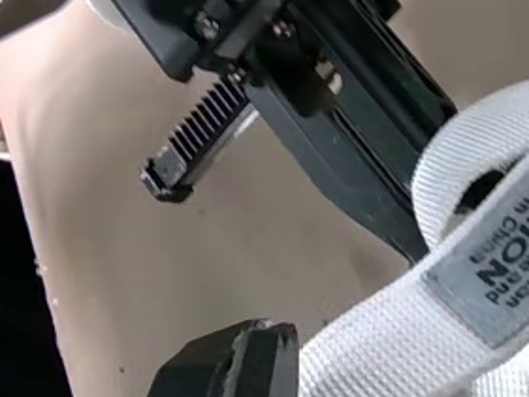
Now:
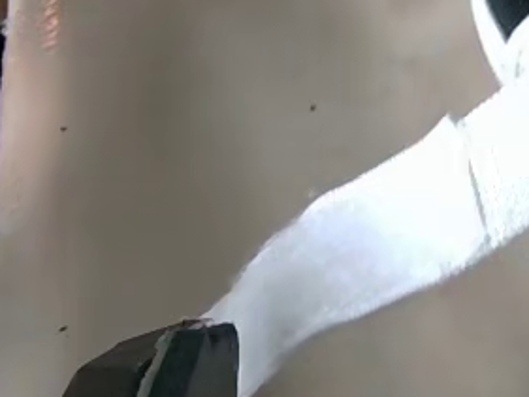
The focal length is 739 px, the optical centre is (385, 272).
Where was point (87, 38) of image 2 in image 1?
[110, 273]
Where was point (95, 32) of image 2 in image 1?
[114, 267]
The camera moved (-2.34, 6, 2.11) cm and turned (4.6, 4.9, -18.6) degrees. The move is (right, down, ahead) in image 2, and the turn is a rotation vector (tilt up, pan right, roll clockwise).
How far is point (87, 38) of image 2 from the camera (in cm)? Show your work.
Match in image 1: (110, 273)
Lens distortion: small
Corrected for the turn = (110, 273) rotated by (-4.6, -4.9, 18.6) degrees = (42, 231)
Disparity in y = 231 - 38 = 193 px
Pixels from centre = 231 - 272 = -41 px
Depth = (focal length * move down - pixels from centre * move ahead) / disparity = (739 * 6 - (-41) * 2.11) / 193 = (4434 - (-86.51)) / 193 = 4520.51 / 193 = 23.4 cm
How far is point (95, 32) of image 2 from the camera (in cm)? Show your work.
Match in image 1: (114, 267)
Lens distortion: small
Corrected for the turn = (114, 267) rotated by (-4.6, -4.9, 18.6) degrees = (48, 227)
Disparity in y = 227 - 32 = 195 px
Pixels from centre = 227 - 272 = -45 px
Depth = (focal length * move down - pixels from centre * move ahead) / disparity = (739 * 6 - (-45) * 2.11) / 195 = (4434 - (-94.95)) / 195 = 4528.95 / 195 = 23.2 cm
